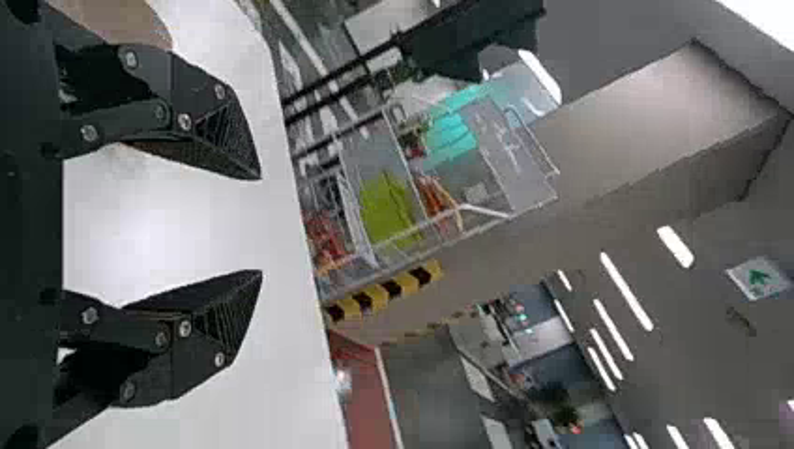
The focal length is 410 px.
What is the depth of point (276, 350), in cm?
48.0
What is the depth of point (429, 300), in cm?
261.4
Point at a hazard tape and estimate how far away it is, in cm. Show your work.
Position in the image: (367, 302)
Endpoints: (331, 319), (439, 265)
Size in pixels = sqrt((439 - 331)**2 + (319 - 265)**2) = 121 px
True size ~ 74.6 cm
Distance = focal length * true size / size in pixels = 410 * 74.6 / 121 = 252.8 cm
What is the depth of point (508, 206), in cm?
235.1
